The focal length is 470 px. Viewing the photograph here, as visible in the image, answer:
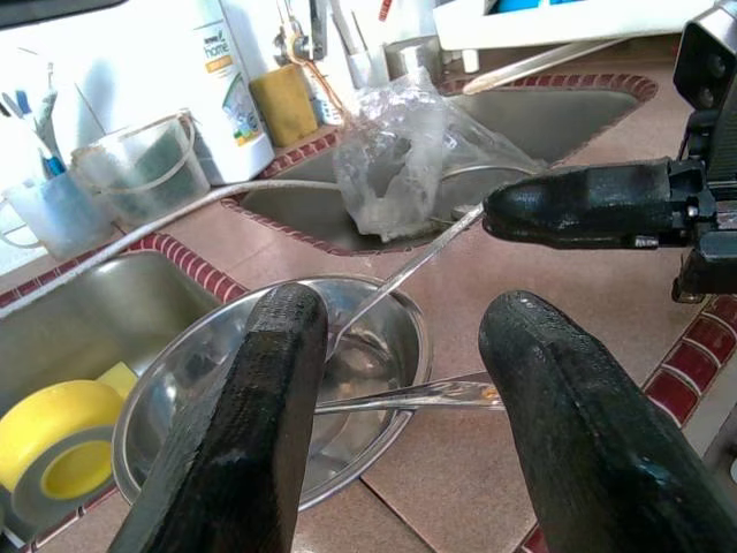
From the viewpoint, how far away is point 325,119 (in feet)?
2.11

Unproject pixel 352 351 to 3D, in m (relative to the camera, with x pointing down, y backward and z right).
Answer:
(0.037, -0.224, -0.009)

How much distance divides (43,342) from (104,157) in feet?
0.62

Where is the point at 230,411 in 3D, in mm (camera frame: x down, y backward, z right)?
(18, -61, -18)

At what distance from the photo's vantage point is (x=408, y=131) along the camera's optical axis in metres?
0.65

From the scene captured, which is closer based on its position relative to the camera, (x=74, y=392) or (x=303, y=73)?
(x=74, y=392)

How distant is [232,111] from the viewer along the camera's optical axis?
497mm

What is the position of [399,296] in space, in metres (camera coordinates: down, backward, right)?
(0.011, -0.222, 0.013)

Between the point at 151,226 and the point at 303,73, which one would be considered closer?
the point at 151,226

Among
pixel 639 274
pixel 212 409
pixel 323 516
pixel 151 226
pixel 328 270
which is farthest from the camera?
pixel 151 226

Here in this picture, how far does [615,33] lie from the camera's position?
48.4 centimetres

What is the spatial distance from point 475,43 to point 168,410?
600 millimetres

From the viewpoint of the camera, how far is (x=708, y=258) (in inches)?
5.73

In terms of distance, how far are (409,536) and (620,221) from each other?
131 millimetres

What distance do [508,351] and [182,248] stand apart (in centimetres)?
38.2

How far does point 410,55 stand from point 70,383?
570 millimetres

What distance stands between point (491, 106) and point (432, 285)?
1.445 ft

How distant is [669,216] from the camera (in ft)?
0.52

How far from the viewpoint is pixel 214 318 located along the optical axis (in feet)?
0.83

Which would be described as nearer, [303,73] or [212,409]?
[212,409]

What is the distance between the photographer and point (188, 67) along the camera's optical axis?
46.2 cm

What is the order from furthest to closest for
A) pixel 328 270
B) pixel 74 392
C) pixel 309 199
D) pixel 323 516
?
pixel 309 199 → pixel 74 392 → pixel 328 270 → pixel 323 516

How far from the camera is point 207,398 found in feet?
0.21
